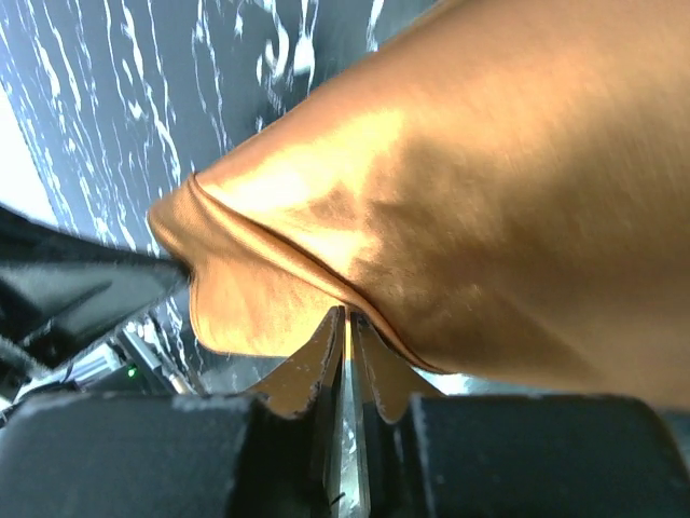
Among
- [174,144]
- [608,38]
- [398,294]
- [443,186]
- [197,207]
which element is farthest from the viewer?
[174,144]

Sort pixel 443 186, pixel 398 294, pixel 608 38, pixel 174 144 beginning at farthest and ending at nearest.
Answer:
pixel 174 144, pixel 398 294, pixel 443 186, pixel 608 38

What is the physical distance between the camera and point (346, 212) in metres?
0.12

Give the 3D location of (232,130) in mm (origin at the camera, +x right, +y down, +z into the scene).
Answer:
(-47, -54, 170)

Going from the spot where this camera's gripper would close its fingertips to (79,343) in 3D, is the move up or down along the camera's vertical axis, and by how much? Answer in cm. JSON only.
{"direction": "down", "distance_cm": 2.1}

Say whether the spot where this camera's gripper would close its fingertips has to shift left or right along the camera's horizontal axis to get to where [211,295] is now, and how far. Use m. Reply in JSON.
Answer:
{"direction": "left", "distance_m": 0.068}

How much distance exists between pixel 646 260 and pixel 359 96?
72 mm

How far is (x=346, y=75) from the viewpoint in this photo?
111 millimetres

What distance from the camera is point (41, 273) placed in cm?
18.6

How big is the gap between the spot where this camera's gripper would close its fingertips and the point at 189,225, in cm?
9.5

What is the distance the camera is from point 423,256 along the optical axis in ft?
0.36

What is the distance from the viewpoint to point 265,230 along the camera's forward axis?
0.16 meters

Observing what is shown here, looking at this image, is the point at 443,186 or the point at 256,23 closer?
the point at 443,186

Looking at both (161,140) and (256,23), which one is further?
(161,140)

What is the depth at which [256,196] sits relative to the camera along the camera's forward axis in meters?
0.15

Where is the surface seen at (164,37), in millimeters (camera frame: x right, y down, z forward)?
(-80, -97, 180)

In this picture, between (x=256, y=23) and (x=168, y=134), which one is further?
(x=168, y=134)

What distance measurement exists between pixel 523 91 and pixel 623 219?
0.03 m

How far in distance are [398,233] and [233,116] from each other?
0.309 feet

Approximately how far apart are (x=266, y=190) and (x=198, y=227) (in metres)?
0.07

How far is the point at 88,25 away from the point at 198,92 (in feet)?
0.38

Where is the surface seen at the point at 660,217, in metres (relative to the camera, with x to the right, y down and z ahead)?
(0.053, -0.008, 0.072)

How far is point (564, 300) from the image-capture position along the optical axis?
9.0 centimetres

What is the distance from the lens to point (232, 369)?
295mm

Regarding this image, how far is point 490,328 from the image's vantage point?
0.11 meters

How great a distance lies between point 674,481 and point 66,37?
1.164 ft

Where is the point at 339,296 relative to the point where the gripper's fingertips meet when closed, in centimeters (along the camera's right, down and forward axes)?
(-0.2, -0.9, -1.0)
